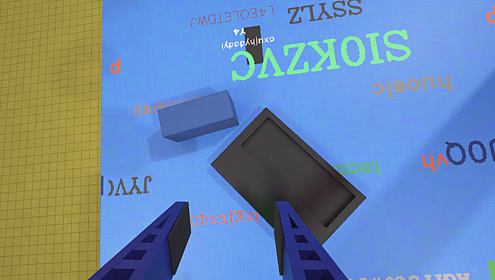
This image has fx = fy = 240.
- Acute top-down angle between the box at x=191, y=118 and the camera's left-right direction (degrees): 15°
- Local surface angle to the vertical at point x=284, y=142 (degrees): 90°
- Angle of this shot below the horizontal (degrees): 80°
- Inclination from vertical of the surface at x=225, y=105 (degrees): 90°
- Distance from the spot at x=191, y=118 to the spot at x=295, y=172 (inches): 4 in
